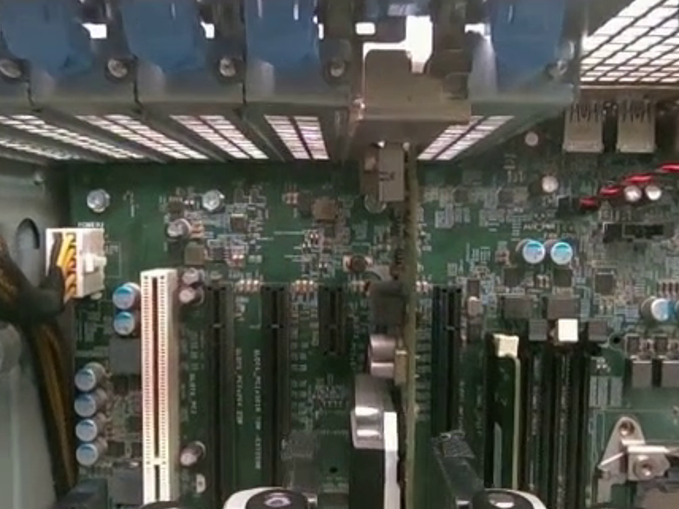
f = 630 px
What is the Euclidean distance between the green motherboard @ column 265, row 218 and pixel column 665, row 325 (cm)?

15.0 cm

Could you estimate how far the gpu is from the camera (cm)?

15.4 cm

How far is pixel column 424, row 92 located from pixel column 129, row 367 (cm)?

15.8 cm

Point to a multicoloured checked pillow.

multicoloured checked pillow not visible

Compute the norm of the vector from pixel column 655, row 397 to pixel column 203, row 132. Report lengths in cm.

18.5 cm

